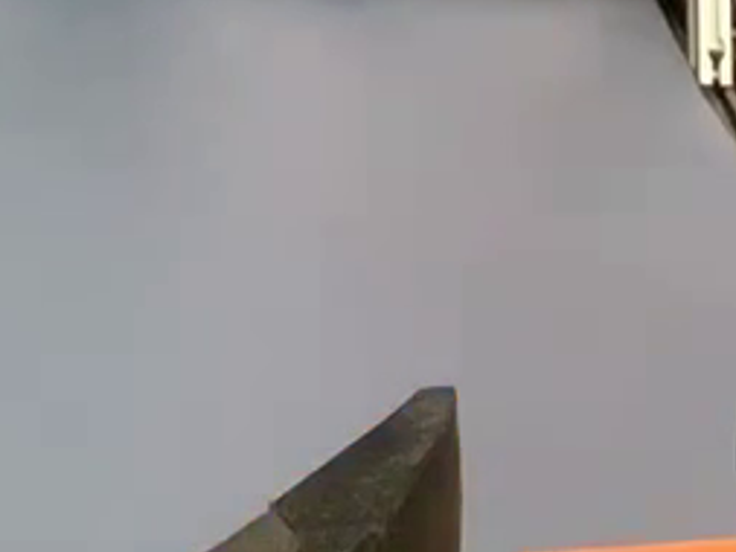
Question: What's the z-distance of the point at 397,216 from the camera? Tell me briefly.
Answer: About 420 millimeters.

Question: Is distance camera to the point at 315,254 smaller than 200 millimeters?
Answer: Nope

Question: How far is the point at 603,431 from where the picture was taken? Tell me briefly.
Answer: Depth: 336 millimeters.

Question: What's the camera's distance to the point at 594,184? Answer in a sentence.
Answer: It's about 440 millimeters away.

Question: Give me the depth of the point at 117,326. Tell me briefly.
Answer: About 369 millimeters.

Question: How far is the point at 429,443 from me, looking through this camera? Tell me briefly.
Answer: Around 87 millimeters.

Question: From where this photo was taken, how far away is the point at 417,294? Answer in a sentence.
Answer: I'd say 385 millimeters.

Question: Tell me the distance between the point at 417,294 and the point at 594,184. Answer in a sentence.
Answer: My estimate is 115 millimeters.

